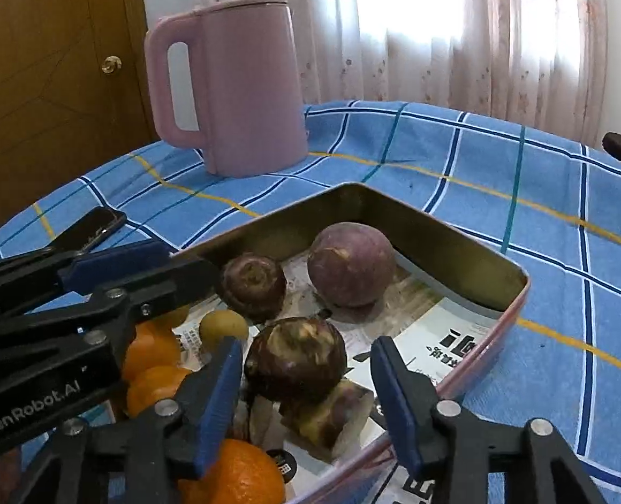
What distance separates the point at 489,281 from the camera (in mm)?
170

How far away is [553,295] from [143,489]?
25.1cm

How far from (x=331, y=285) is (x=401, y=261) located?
2.91 inches

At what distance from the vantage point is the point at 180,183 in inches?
15.05

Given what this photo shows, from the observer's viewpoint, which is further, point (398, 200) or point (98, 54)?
point (98, 54)

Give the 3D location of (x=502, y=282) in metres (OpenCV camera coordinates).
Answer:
(0.108, 0.017, 0.162)

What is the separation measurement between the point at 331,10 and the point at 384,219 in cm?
95.4

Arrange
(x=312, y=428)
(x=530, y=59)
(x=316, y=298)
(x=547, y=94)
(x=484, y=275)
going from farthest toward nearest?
1. (x=547, y=94)
2. (x=530, y=59)
3. (x=316, y=298)
4. (x=484, y=275)
5. (x=312, y=428)

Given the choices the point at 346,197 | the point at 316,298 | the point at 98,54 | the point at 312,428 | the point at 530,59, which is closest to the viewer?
the point at 312,428

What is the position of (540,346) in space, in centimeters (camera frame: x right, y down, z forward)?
(13.9, 5.6, 15.7)

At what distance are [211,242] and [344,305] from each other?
0.284ft

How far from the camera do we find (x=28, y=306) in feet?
0.359

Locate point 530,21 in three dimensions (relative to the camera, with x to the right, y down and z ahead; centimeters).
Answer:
(106.4, -111.4, 101.1)

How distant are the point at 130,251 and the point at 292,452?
12.2 centimetres

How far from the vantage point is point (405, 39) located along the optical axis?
0.977 m

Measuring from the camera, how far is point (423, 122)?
14.07 inches

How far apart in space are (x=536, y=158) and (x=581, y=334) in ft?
0.687

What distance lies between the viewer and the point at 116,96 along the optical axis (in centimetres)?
80.9

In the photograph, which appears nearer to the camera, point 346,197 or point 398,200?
point 398,200

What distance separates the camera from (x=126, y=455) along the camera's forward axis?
5.8cm

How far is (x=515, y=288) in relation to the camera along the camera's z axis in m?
0.153

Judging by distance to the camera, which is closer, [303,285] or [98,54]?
[303,285]

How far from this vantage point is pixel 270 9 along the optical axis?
0.286 meters
